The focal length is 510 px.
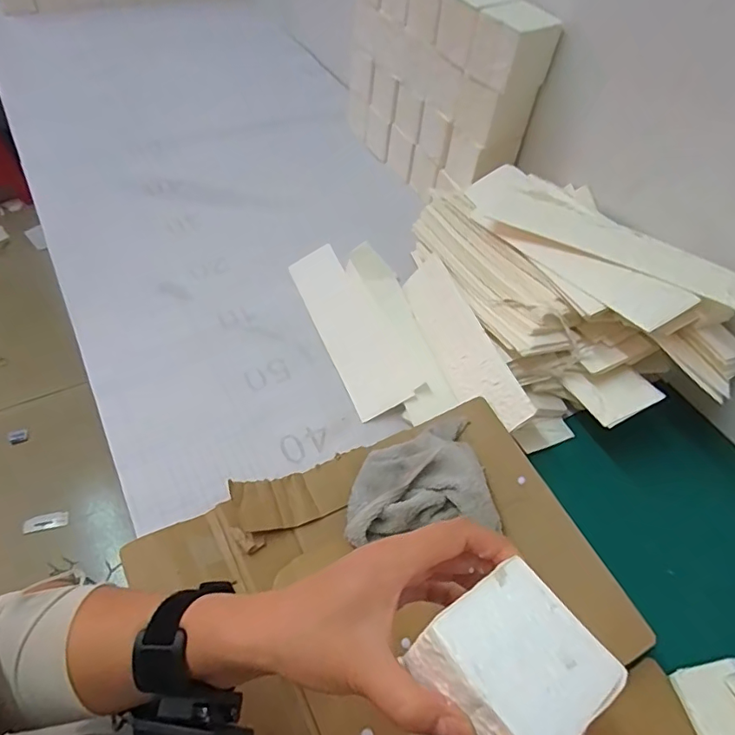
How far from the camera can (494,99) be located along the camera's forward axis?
61.9cm

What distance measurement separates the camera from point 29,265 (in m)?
1.614

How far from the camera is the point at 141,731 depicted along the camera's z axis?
0.290 meters

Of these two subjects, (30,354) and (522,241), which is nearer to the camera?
(522,241)

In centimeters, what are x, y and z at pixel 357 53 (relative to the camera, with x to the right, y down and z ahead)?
(-1.6, -52.1, 85.5)

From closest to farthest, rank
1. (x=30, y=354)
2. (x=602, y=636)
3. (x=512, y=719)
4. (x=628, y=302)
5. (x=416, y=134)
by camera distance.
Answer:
(x=512, y=719) → (x=602, y=636) → (x=628, y=302) → (x=416, y=134) → (x=30, y=354)

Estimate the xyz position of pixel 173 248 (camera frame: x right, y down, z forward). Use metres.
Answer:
(-0.254, -0.155, 0.666)

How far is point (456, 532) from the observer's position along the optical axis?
10.39 inches

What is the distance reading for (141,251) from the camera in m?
0.670

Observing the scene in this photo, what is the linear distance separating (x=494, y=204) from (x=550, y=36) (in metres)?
0.188

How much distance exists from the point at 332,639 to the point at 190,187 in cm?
69.0

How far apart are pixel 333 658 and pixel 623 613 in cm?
29.4

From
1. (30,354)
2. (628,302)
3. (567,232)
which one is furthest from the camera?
(30,354)

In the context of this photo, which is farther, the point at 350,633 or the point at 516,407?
the point at 516,407

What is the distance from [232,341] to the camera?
59.9cm

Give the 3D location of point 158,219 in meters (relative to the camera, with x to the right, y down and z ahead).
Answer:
(-0.288, -0.203, 0.702)

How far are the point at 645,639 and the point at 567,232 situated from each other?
0.381 metres

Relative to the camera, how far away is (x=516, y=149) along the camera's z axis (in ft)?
2.294

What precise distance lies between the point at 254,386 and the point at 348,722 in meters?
0.326

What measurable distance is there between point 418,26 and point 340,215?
277 mm

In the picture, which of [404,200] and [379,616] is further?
[404,200]

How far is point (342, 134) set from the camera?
2.903 feet

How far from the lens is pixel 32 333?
59.08 inches
